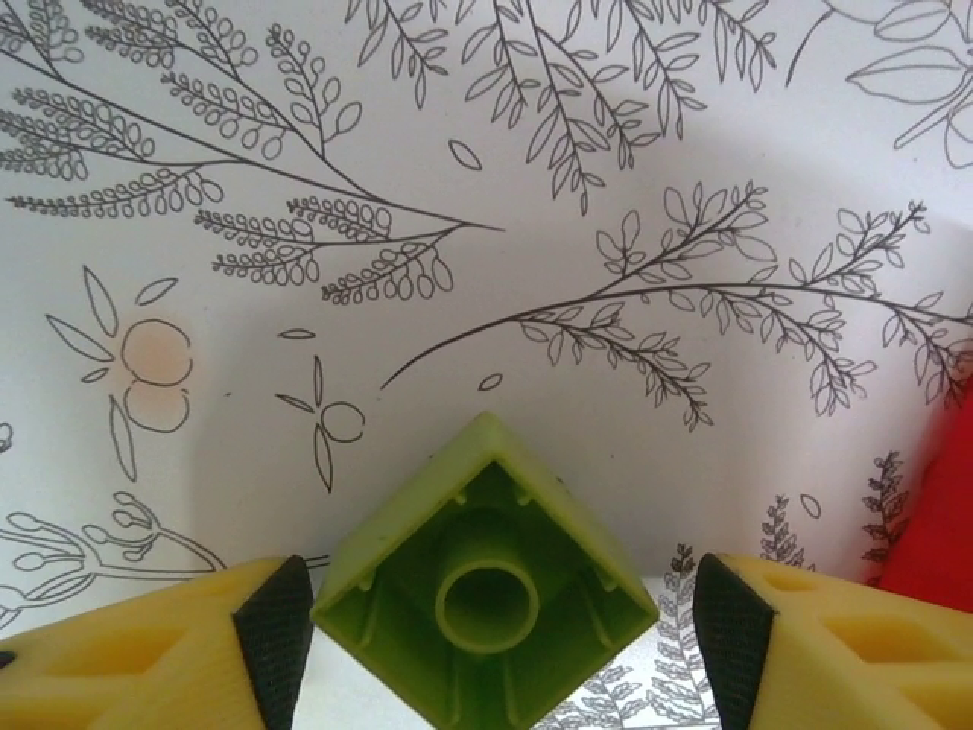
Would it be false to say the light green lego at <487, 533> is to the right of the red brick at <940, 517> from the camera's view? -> Yes
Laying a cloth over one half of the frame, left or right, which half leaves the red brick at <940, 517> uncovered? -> Left
